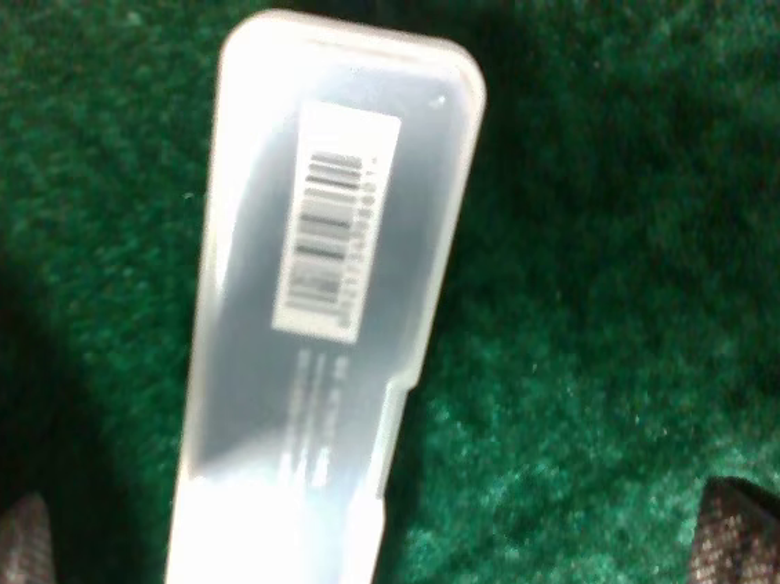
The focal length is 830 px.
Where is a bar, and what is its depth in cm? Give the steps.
Location: (318, 344)
Edge pixels: (194, 333), (423, 357)
Size in pixels = √((423 − 194)² + (357 − 333)²) = 230 px
Actual size ≈ 3.6 cm
Distance = focal length × actual size ÷ size in pixels = 830 × 3.6 ÷ 230 = 13.0 cm
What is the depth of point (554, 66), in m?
0.123
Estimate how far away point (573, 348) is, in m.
0.142
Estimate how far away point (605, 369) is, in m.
0.143
